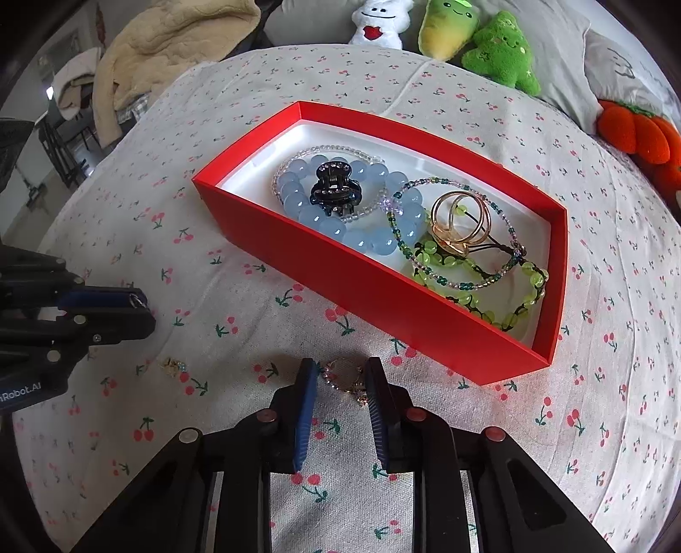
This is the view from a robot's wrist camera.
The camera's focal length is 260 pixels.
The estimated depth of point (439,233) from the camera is 10.6 cm.
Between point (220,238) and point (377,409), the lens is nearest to point (377,409).
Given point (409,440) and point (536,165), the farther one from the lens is point (536,165).
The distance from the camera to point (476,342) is 8.5 cm.
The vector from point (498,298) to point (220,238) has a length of 16.3 cm.
